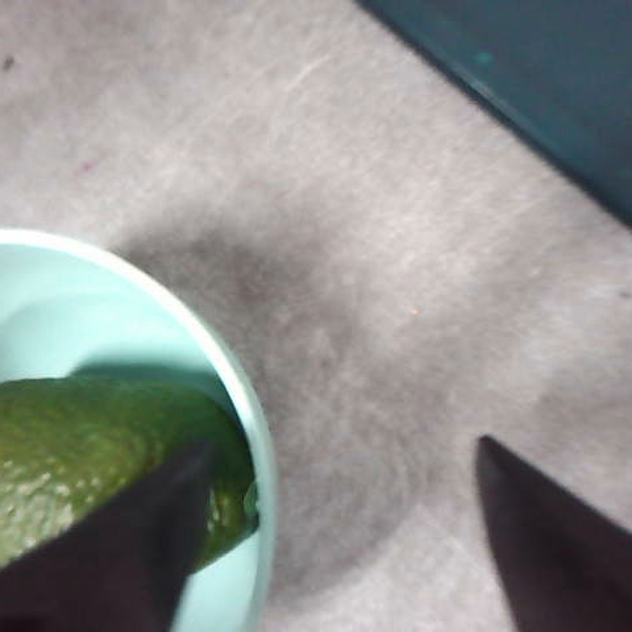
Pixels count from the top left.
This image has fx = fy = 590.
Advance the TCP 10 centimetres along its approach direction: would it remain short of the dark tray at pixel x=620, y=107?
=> No
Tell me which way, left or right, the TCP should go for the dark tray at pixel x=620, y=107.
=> Right
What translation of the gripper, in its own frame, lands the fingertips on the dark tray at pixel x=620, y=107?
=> 7.4 centimetres right, 6.6 centimetres up, 6.4 centimetres forward
